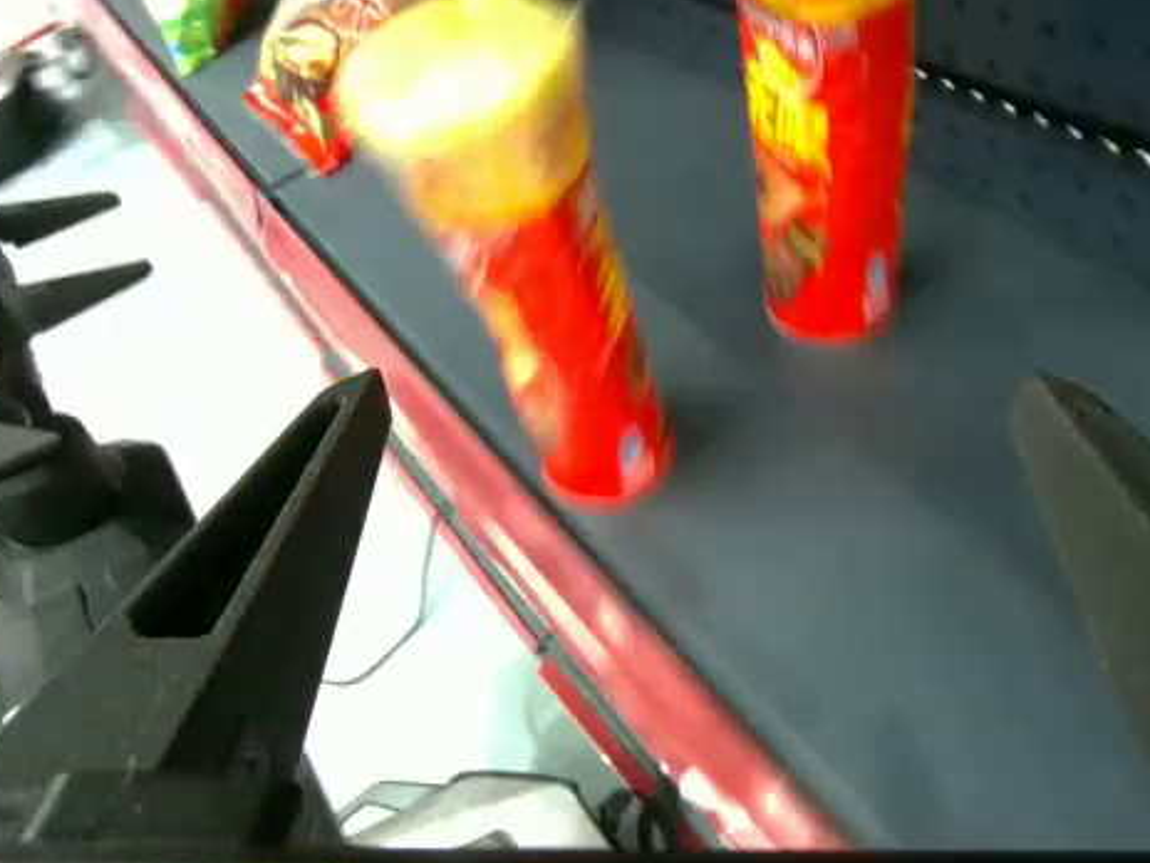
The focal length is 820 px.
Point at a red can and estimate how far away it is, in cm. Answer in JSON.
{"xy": [826, 28], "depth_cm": 28.2}
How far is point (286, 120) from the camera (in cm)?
63.5
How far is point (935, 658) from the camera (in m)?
0.317
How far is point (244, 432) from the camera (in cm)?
169.0
